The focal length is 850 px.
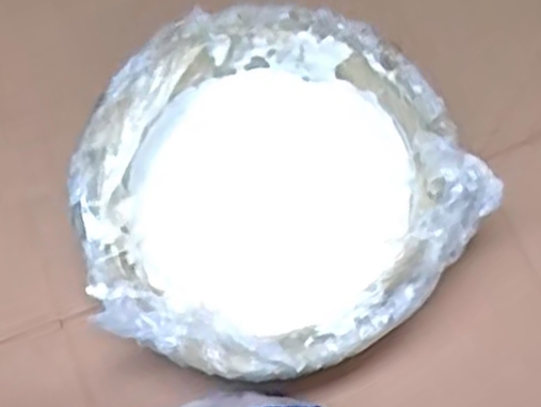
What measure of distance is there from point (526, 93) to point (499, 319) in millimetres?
143

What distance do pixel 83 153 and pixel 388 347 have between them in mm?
193

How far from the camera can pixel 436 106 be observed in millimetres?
436

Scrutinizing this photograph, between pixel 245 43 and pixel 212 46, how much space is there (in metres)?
0.019

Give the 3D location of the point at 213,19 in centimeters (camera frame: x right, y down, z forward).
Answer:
(-3.1, -10.1, 46.4)

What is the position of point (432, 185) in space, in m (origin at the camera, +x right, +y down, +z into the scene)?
(0.081, -0.009, 0.423)

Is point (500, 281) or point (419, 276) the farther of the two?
point (500, 281)

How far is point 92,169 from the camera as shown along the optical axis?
435 mm

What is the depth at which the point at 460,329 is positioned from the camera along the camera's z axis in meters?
0.463

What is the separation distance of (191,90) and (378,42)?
0.110 meters

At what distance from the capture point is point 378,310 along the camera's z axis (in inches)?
15.79

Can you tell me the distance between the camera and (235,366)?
39.8 centimetres

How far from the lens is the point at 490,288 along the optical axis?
466 millimetres

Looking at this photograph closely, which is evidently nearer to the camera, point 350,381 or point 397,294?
point 397,294

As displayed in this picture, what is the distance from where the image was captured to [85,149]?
434 mm

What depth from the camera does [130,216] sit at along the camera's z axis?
0.451 m

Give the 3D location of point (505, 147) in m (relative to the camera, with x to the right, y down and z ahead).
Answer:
(0.138, -0.033, 0.500)

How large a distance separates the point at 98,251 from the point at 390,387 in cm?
17.1

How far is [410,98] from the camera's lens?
0.445 meters

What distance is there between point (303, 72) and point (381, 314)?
16.0 centimetres

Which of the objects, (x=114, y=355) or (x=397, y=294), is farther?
(x=114, y=355)
